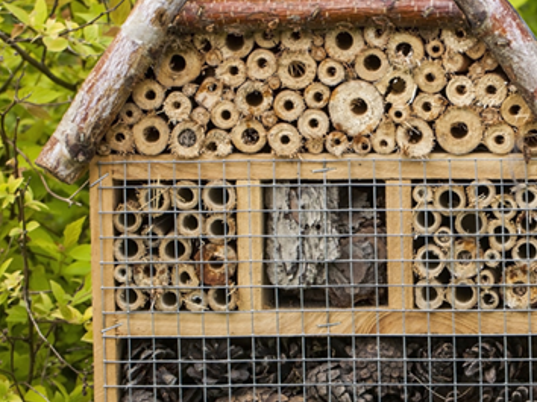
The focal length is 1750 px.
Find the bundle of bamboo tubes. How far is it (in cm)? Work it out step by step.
Position in the image: (325, 96)
Endpoints: (125, 105), (522, 96)
Apparent span = √((522 - 125)² + (105 - 96)²) = 397 px
Real span ≈ 21.5 cm
Distance = focal length × real span / apparent span = 1750 × 21.5 / 397 = 94.8 cm
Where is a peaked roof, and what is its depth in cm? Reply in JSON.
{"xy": [393, 5], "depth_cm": 92.3}
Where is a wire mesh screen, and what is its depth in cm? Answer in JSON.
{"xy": [331, 319], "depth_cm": 94.9}
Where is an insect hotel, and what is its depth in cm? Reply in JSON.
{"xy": [325, 179], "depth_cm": 94.7}
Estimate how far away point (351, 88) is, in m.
0.941
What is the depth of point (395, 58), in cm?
93.7
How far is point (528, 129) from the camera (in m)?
0.935
